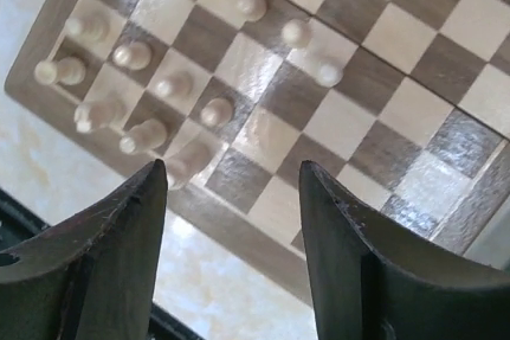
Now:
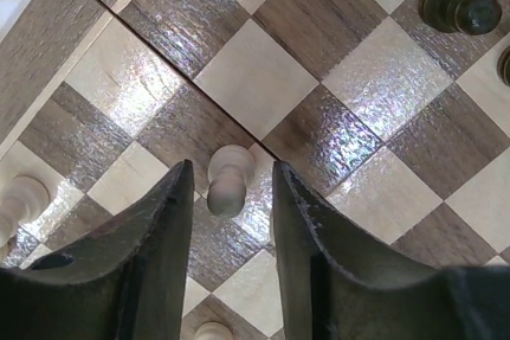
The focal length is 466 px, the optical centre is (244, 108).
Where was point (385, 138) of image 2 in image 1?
out of view
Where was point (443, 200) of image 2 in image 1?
out of view
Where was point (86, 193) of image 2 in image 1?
[128, 19]
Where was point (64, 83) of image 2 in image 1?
out of view
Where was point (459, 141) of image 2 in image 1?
out of view
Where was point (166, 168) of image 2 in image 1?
out of view
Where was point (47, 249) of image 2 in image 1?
[108, 66]
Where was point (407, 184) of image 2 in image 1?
out of view
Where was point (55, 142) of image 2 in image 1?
out of view
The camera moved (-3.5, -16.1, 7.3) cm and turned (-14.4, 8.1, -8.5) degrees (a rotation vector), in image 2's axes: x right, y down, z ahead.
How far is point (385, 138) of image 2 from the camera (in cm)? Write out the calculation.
Match in image 1: out of view, so can't triangulate
Depth ≈ 15.4 cm
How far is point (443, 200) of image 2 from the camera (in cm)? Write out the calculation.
Match in image 1: out of view, so can't triangulate
Depth ≈ 16.0 cm
